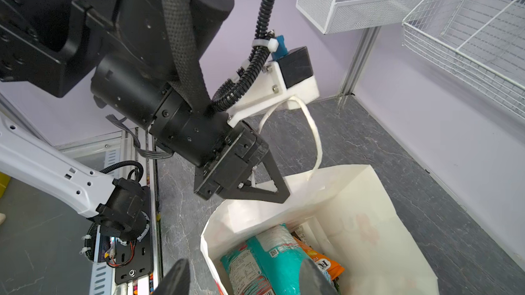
(1) How far in front of the tool tip does the teal bag located at (267, 272) sit along the tool axis, ignoring sideways offset? Round it. Write numbers in words.
Solution: Thirteen centimetres
(2) how to center the jaws on the teal bag located at (267, 272)? left or right, up or down, how much
Round it. Write numbers in words.
Solution: Right four centimetres / down nineteen centimetres
